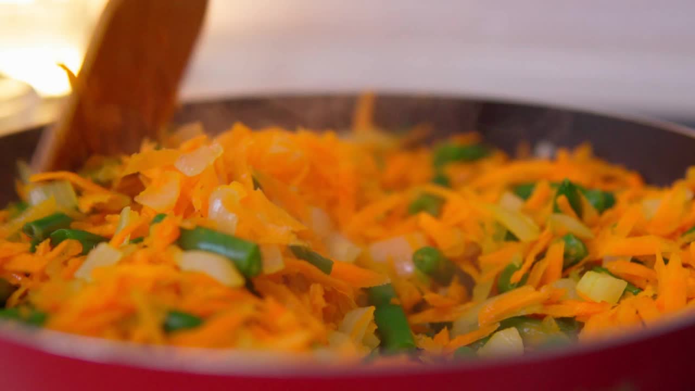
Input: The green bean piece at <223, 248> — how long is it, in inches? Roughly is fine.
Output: 1 in
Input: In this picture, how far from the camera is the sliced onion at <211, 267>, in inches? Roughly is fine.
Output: 11 in
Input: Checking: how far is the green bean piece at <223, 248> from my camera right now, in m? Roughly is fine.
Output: 0.29 m
